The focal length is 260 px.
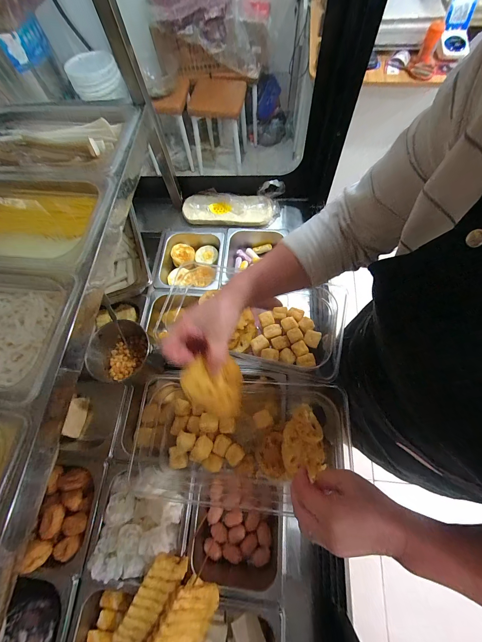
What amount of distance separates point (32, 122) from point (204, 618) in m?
0.891

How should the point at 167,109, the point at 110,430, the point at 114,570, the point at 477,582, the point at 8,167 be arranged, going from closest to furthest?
1. the point at 477,582
2. the point at 114,570
3. the point at 8,167
4. the point at 110,430
5. the point at 167,109

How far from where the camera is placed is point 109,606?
413 millimetres

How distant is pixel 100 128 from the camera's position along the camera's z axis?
46.8 centimetres

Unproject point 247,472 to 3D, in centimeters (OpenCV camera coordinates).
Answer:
(1.1, 25.8, 43.4)

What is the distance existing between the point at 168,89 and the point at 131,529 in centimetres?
195.9

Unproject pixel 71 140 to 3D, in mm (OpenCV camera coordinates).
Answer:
(-312, -332, 470)

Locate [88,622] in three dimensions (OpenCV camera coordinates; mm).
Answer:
(-244, 482, 408)

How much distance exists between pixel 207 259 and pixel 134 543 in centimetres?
57.5

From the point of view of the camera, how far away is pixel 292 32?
4.747 feet

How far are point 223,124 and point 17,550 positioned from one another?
2.340m

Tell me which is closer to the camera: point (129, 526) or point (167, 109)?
point (129, 526)

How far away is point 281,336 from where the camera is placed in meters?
0.496

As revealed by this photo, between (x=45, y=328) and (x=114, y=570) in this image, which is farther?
(x=114, y=570)

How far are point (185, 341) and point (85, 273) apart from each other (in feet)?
0.558

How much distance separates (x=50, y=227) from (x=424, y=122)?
0.504 metres

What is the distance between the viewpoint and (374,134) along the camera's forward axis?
109.1 cm

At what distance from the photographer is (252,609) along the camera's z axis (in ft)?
1.256

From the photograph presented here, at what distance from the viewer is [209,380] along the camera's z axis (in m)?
0.300

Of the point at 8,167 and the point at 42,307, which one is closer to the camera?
the point at 42,307

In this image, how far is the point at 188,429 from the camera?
447 mm

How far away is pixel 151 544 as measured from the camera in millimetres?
396

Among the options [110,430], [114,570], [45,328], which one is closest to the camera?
[45,328]
